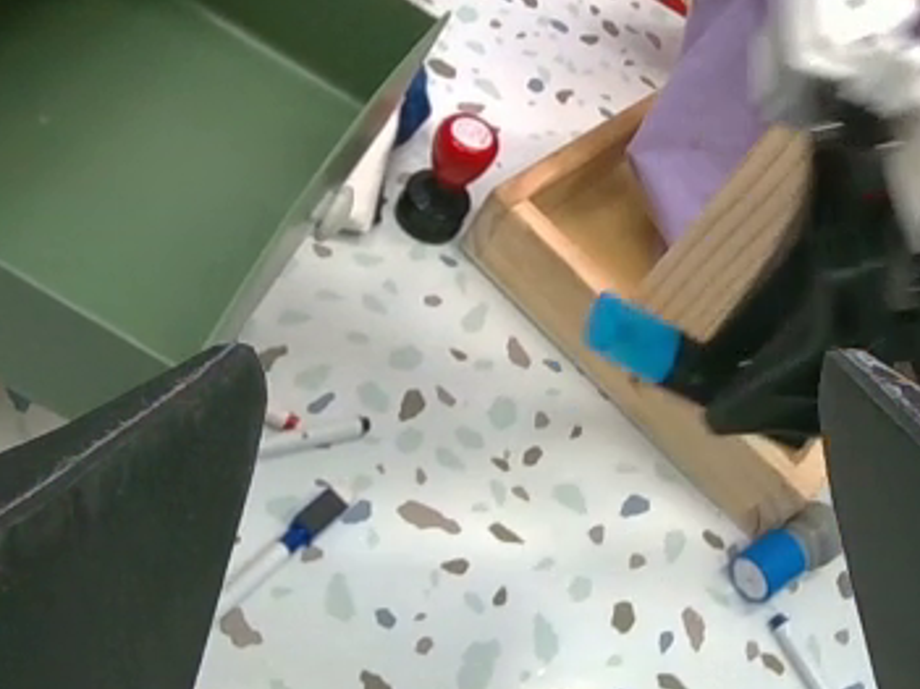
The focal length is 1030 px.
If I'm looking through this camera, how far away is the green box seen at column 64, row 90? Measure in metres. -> 0.357 meters
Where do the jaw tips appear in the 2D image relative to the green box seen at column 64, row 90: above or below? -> Below
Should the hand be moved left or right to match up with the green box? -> Left
